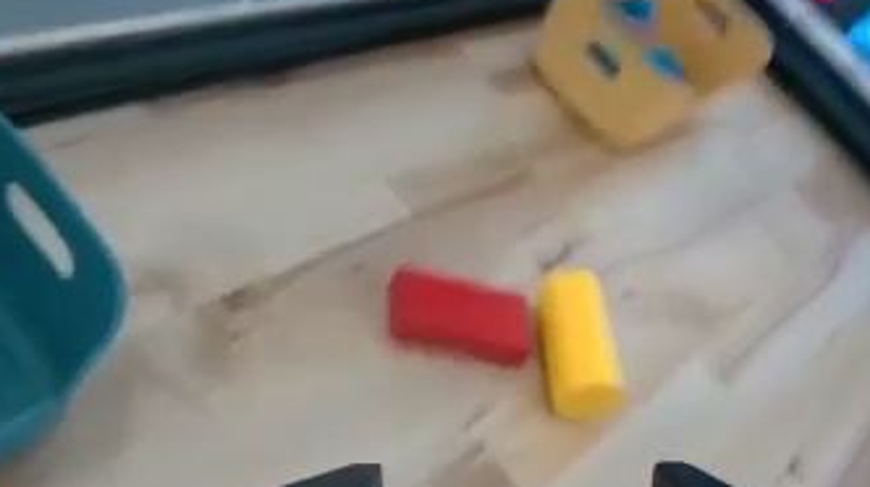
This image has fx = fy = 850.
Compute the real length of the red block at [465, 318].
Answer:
2.5 inches
